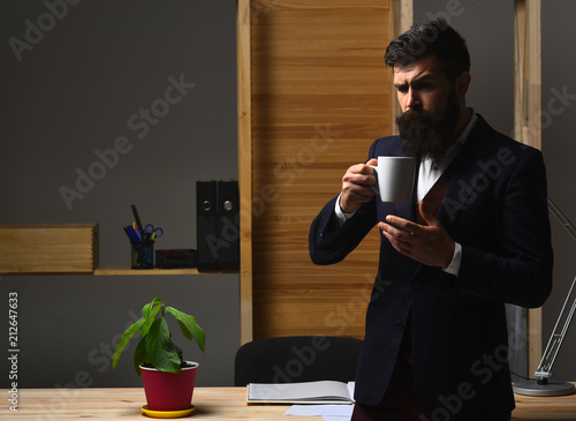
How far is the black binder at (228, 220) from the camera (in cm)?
308.4
